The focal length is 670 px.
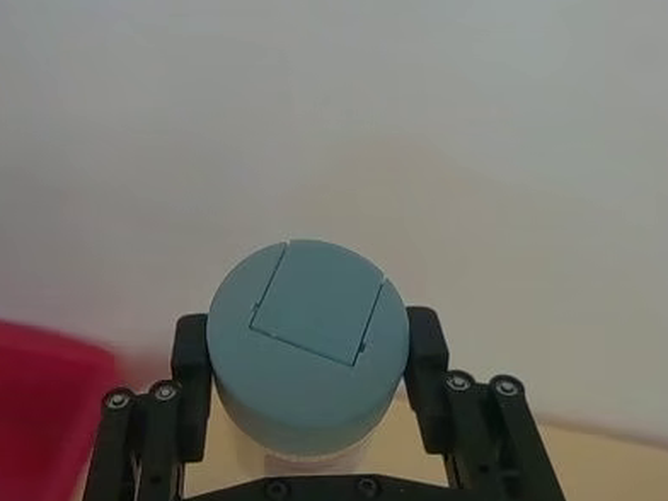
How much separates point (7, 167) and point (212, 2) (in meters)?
0.137

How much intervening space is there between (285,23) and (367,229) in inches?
4.08

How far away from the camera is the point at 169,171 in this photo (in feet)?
0.987

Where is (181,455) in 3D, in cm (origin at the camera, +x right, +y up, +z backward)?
(-3.2, -4.3, -14.2)

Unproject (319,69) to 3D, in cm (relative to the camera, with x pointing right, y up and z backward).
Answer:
(-0.6, 7.2, -26.2)

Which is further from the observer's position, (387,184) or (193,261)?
(193,261)

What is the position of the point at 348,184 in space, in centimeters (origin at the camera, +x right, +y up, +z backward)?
(0.6, 2.9, -29.6)

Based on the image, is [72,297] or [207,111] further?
[72,297]

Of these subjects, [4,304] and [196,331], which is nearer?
[196,331]

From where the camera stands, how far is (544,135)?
0.894 feet

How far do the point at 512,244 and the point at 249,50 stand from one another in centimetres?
14.5

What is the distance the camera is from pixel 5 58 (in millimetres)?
271

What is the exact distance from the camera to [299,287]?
0.165 m

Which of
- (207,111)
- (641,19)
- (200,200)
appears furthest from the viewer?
(200,200)

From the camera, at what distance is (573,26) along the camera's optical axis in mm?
243

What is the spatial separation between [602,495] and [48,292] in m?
0.316

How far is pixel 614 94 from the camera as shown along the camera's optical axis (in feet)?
0.848

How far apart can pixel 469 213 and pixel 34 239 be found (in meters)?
0.215

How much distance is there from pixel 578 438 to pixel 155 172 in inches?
10.04

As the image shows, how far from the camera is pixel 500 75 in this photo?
25.8 cm

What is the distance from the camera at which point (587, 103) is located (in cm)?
26.2

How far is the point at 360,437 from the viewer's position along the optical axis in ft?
0.531

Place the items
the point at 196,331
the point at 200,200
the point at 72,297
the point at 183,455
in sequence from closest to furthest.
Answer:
the point at 183,455 → the point at 196,331 → the point at 200,200 → the point at 72,297
